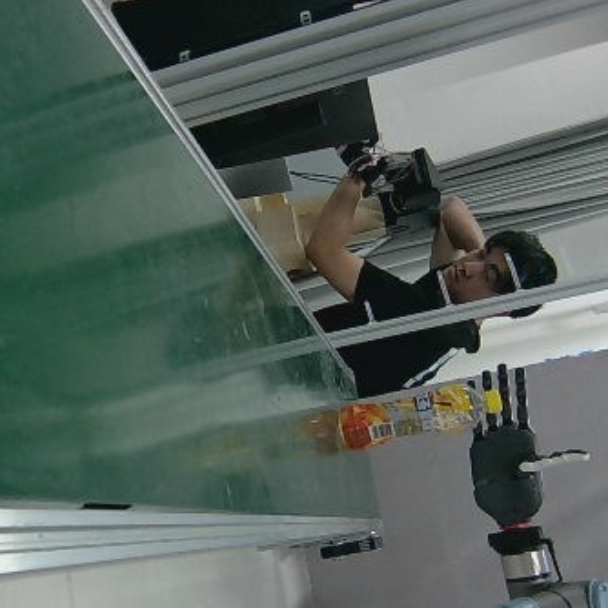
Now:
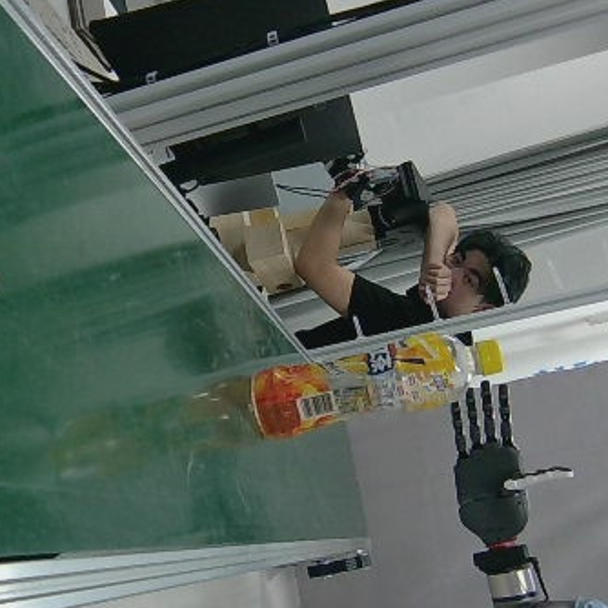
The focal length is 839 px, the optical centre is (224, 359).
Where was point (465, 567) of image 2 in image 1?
[477, 548]
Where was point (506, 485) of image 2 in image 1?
[522, 467]
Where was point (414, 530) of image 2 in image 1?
[425, 513]
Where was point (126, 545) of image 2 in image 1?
[179, 506]
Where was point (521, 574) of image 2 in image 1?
[535, 555]
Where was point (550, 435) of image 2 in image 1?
[561, 420]
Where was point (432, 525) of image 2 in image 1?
[443, 508]
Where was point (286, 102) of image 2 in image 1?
[317, 85]
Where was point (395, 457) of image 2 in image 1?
[407, 441]
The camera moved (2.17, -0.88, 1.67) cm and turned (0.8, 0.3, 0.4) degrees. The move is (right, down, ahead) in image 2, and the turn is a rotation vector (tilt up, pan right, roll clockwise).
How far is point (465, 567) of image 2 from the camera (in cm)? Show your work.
Match in image 1: (477, 548)
Lens distortion: small
Without the rotation = (477, 548) rotated by (-0.8, -0.3, -0.4) degrees = (474, 558)
Parallax in x = 474 − 465 = 9 px, too small to triangulate
Depth by eye ≈ 169.5 cm
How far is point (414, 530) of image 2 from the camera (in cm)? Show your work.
Match in image 1: (425, 513)
Lens distortion: small
Without the rotation = (425, 513) rotated by (-0.8, -0.3, -0.4) degrees = (422, 524)
Parallax in x = 422 − 414 = 8 px, too small to triangulate
Depth by eye ≈ 172.9 cm
